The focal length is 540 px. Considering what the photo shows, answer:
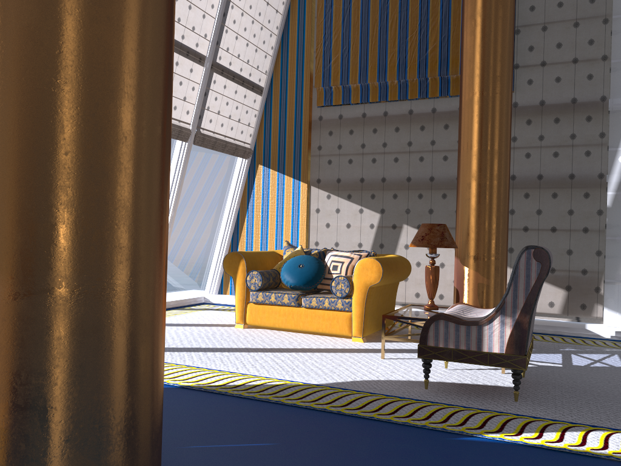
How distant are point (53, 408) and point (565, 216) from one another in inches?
251

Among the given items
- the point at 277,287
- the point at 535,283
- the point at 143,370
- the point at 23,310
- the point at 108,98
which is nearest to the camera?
the point at 23,310

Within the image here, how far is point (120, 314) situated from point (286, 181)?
6798 millimetres

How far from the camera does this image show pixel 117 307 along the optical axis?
3.84 feet

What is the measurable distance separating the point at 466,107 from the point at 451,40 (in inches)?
82.5

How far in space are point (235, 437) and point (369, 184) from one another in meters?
5.18

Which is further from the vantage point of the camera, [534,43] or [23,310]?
[534,43]

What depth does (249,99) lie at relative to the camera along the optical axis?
7.72 meters

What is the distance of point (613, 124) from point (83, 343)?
6.44 m

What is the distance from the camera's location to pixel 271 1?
7536 mm

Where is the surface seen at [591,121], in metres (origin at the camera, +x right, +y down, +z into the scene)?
(3.17, -1.38, 6.32)

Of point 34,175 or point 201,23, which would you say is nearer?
point 34,175

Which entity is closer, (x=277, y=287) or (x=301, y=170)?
(x=277, y=287)

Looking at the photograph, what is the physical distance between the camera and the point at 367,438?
269cm

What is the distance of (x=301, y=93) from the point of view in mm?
7824

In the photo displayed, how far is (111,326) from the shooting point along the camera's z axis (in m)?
1.16

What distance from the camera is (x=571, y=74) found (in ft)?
21.1

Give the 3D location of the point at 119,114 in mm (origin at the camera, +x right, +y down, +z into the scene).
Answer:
(-438, -268, 1164)

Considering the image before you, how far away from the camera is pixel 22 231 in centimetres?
108

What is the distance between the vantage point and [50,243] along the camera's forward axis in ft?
3.58

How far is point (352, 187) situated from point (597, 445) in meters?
5.25

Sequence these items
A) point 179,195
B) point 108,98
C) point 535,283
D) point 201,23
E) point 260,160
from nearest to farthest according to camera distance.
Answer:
1. point 108,98
2. point 535,283
3. point 201,23
4. point 179,195
5. point 260,160

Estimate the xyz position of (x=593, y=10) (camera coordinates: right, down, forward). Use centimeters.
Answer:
(319, -269, 633)
